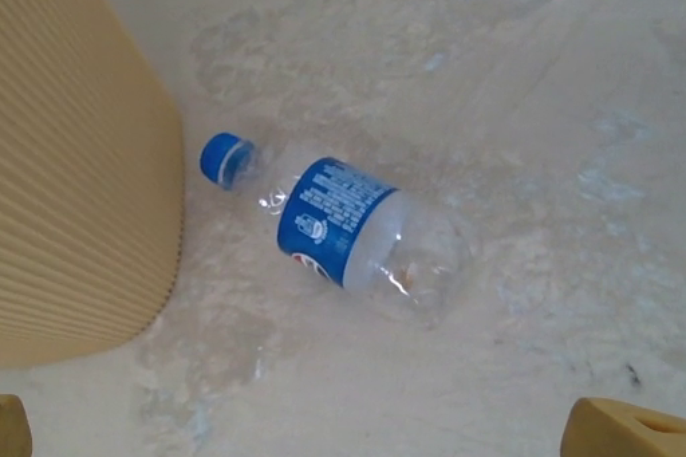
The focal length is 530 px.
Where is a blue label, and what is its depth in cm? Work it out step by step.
Pixel: (355, 233)
Edges: (307, 256), (355, 169)
Size in the image = sqrt((355 - 307)^2 + (256 - 169)^2) = 99 px
True size ≈ 4.9 cm
Depth = focal length * true size / size in the image = 530 * 4.9 / 99 = 26.2 cm
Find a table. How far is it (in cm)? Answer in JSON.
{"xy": [509, 74], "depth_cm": 31.6}
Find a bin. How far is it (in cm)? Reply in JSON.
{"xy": [14, 154], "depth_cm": 18.5}
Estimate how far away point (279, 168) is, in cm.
28.5
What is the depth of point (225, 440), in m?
0.28
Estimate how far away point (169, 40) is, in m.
0.40
